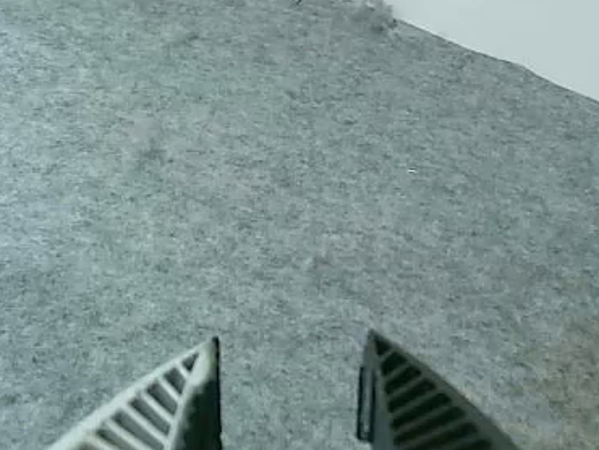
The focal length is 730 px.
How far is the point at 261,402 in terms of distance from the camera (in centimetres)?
29.9

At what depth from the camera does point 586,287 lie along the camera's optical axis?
1.273 feet

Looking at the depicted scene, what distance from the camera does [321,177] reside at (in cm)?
40.4

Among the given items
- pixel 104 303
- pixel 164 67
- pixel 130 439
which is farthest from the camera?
pixel 164 67

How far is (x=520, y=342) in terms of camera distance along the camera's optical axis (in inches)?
13.89

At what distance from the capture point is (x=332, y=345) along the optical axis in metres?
0.326

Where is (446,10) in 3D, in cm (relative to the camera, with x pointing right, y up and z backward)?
(11.3, 16.6, -56.9)

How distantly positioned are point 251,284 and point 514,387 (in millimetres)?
131

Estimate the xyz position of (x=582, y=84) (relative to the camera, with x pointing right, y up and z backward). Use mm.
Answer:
(215, 107, -559)

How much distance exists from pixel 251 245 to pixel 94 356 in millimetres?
95

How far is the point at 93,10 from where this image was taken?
1.565 feet

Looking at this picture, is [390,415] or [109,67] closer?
[390,415]

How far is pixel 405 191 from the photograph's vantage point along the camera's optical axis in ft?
1.346

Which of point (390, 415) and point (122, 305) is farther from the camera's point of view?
point (122, 305)

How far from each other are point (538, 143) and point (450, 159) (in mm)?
71

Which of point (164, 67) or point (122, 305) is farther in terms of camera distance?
point (164, 67)

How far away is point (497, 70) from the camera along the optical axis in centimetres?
52.2

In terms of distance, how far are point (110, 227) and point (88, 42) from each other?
155 mm

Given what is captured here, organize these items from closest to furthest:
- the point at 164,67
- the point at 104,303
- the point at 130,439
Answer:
the point at 130,439 < the point at 104,303 < the point at 164,67

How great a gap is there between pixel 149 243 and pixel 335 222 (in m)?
0.097

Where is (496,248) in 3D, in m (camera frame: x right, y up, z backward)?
(0.107, -0.013, -0.395)

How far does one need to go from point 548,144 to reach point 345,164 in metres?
0.145

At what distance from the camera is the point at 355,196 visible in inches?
15.73
